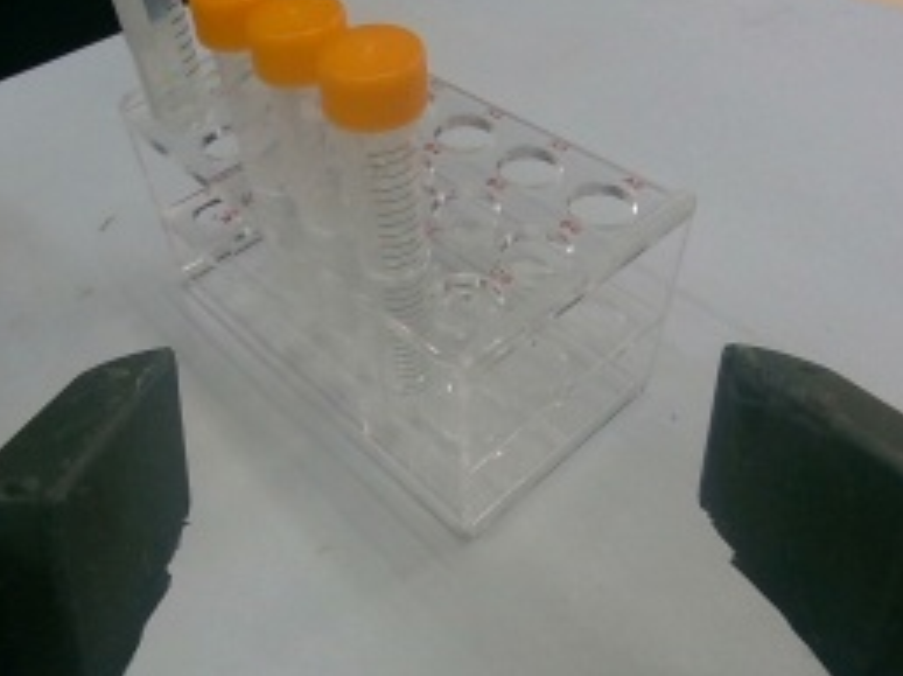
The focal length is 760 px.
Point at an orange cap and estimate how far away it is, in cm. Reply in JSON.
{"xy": [372, 61], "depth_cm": 14.0}
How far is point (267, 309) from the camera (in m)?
0.260
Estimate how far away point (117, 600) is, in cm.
7.8
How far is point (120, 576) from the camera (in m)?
0.079
